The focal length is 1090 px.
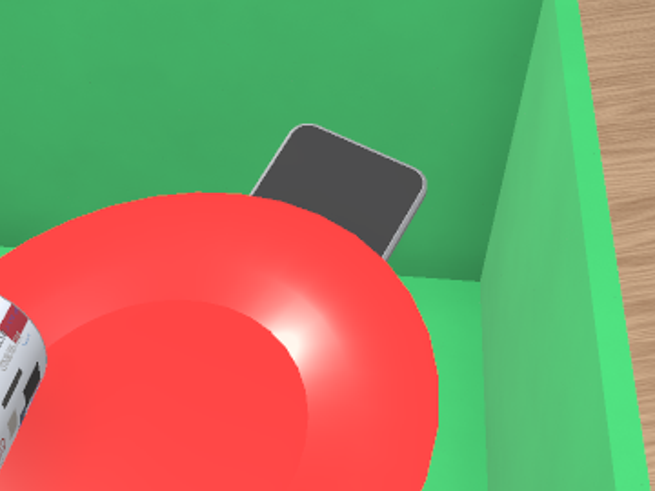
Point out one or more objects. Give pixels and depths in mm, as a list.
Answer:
- plate [182, 460]: 431 mm

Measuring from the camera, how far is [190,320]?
1.579 feet

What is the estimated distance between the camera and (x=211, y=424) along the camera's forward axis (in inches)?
17.35

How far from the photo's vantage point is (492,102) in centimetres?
57.4

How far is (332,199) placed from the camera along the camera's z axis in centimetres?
51.5

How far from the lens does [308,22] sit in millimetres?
543
